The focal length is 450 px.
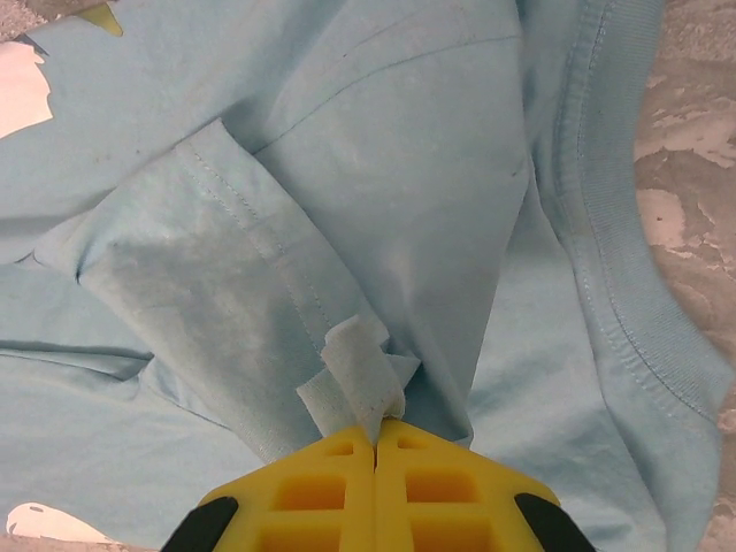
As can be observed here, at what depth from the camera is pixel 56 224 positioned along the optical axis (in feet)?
0.694

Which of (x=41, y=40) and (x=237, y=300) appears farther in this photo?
(x=41, y=40)

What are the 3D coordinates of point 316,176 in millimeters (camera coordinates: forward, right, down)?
(173, -20, -38)

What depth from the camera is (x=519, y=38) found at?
0.516 ft

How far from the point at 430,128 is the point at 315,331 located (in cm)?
8.3

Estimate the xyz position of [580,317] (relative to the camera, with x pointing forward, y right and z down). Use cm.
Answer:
(17.1, 8.1, 1.6)

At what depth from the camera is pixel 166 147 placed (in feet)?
0.636

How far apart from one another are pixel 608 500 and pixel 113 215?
22.2 centimetres

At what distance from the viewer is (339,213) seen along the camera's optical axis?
170mm

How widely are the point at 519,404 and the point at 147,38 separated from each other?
219mm

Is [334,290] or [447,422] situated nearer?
[447,422]

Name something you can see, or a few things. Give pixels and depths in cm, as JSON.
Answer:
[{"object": "t-shirt", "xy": [288, 230], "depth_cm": 16.4}, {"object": "ribbed collar", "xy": [627, 289], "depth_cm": 16.6}]

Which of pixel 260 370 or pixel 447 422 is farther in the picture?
pixel 260 370

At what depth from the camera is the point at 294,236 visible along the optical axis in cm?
16.4

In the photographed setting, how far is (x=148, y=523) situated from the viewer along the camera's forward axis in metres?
0.227

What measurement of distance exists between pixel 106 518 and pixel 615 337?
26.1cm

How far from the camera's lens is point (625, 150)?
0.160 metres

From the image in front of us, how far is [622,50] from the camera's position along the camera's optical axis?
0.156 meters
